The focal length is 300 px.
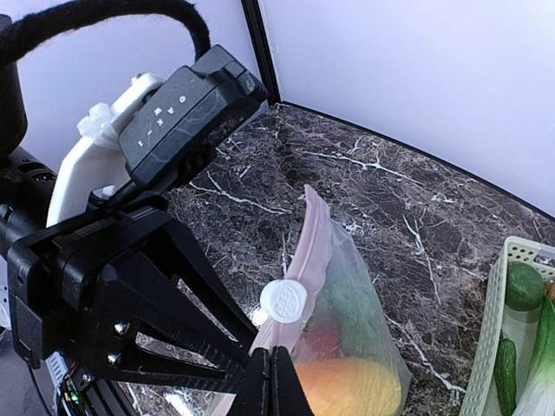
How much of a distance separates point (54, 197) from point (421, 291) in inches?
17.52

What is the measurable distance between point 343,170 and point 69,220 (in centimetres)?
53.4

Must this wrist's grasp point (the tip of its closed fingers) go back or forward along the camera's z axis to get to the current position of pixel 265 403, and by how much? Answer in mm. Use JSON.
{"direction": "back", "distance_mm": 31}

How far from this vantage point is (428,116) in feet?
1.713

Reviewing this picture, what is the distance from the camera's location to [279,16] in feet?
2.010

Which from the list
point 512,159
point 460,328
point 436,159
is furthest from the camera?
point 436,159

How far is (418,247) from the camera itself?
0.435 meters

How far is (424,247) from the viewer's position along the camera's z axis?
432 mm

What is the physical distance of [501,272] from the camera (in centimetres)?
30.9

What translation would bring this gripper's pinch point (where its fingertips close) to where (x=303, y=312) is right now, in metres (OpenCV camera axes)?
(0.012, -0.015, 0.007)

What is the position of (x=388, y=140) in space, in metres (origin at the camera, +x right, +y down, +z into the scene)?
(0.260, -0.148, 0.605)

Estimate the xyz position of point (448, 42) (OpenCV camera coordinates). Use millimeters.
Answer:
(308, -285, 392)

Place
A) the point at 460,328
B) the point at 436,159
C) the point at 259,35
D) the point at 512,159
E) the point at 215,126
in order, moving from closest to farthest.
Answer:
the point at 215,126
the point at 460,328
the point at 512,159
the point at 436,159
the point at 259,35

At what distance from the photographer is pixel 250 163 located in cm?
64.5

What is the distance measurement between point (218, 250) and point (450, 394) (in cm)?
43.1

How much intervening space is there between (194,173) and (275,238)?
1.307ft

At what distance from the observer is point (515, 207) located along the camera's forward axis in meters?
0.428

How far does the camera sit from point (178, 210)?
1.964 feet

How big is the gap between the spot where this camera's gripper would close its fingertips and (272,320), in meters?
0.014

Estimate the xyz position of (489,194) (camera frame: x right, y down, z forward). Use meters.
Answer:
(0.421, -0.027, 0.461)

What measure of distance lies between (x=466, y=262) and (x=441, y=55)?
0.357 m

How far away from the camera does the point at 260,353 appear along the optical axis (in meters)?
0.085

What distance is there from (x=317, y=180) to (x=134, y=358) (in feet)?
1.643

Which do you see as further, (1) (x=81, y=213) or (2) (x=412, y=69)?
(2) (x=412, y=69)

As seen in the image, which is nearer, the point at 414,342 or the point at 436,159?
the point at 414,342

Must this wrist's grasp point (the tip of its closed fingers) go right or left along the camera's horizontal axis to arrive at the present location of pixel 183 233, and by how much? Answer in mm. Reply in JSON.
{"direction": "left", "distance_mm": 41}

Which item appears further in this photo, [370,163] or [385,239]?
[370,163]
